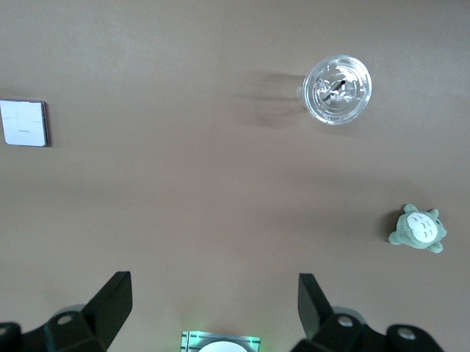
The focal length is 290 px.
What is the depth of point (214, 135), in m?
0.569
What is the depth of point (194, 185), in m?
0.597
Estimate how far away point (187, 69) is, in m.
0.535
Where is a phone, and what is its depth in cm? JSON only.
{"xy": [24, 122], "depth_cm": 54.0}
